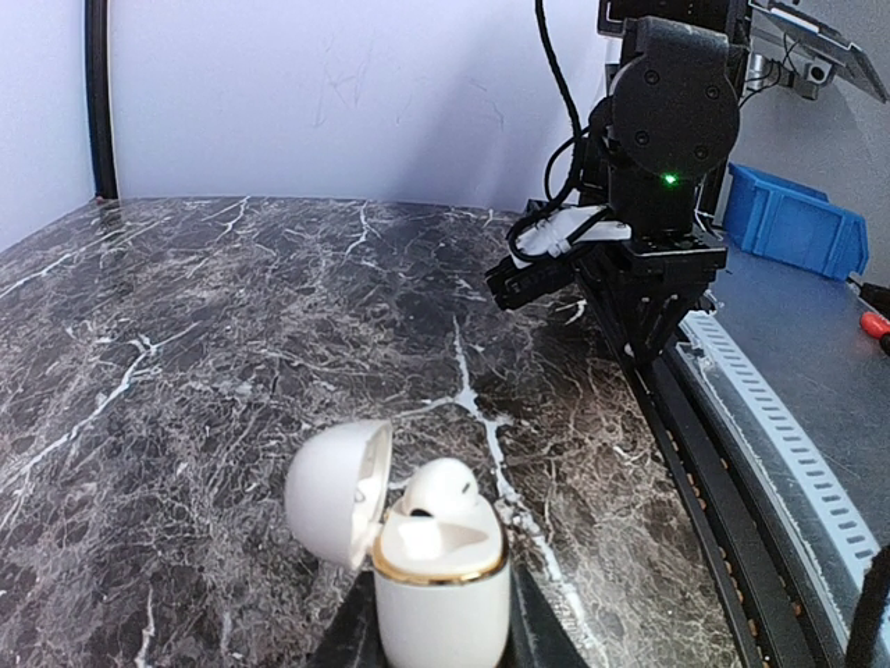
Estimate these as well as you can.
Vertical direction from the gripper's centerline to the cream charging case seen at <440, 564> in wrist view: Up
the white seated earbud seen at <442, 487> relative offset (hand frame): Left: 0.1 cm, up: 2.8 cm, forward: 0.2 cm
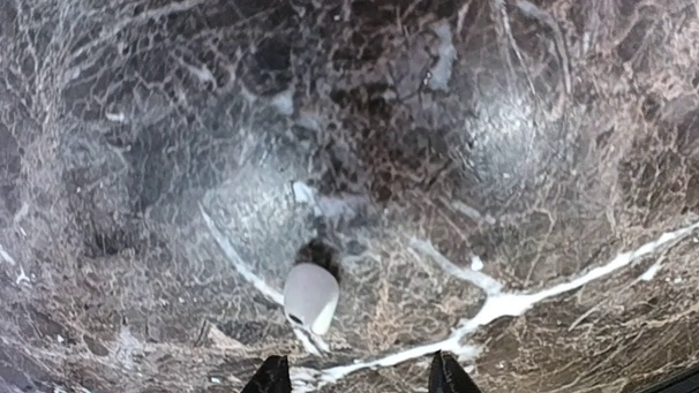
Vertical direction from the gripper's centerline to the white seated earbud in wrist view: Up
